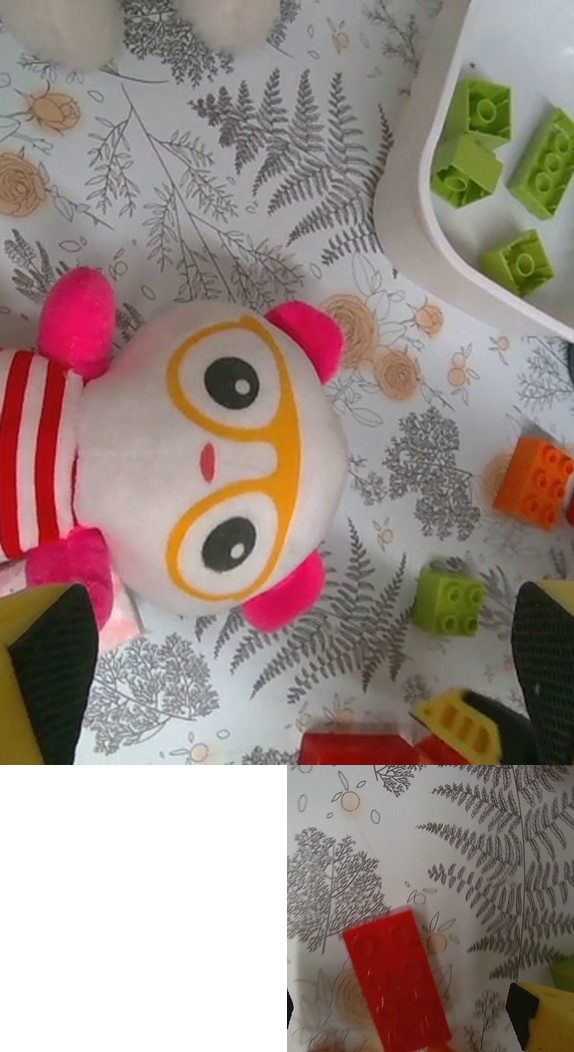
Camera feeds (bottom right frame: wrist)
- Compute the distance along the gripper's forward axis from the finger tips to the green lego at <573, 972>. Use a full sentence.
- Projected onto the approach axis, the distance from the fingertips to the green lego at <573, 972> comes to 19mm.
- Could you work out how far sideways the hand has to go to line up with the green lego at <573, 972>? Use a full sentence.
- The TCP must translate sideways to align with the green lego at <573, 972>, by 84mm right.
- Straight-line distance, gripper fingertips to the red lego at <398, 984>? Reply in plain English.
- Straight-line range from the fingertips to the red lego at <398, 984>: 10mm.
